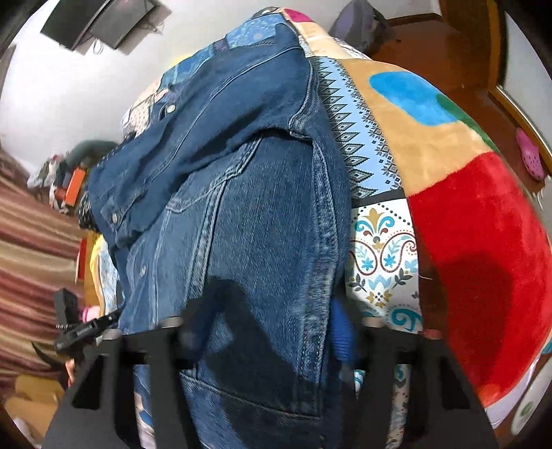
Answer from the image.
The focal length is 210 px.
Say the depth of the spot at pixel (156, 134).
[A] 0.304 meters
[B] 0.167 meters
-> A
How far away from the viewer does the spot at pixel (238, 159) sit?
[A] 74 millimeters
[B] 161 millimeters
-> B
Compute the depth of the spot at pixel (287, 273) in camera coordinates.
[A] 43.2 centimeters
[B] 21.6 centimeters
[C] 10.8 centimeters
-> C
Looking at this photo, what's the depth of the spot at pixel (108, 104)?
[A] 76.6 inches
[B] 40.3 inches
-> B
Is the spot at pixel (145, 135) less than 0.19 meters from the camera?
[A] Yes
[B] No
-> B
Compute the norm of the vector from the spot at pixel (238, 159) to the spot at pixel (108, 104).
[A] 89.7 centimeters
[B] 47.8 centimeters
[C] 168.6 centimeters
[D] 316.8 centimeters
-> C
